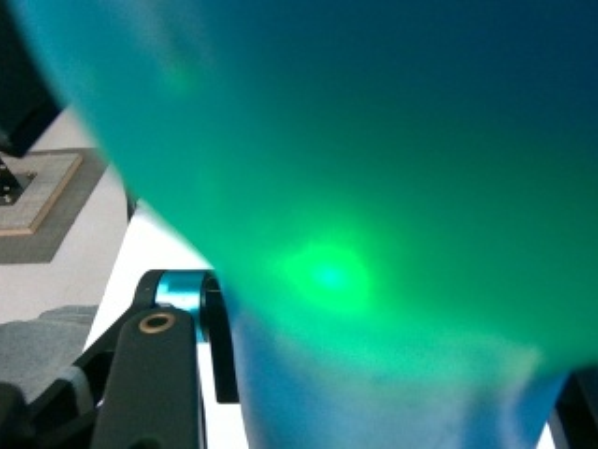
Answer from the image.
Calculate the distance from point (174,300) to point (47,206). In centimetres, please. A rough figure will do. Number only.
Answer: 148
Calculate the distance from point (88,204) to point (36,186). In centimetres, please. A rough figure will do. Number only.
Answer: 22
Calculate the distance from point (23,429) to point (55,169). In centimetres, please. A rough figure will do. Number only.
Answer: 166
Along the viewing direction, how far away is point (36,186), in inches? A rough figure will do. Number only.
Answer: 55
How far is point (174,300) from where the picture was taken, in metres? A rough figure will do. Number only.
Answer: 0.09
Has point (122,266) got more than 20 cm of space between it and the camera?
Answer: yes
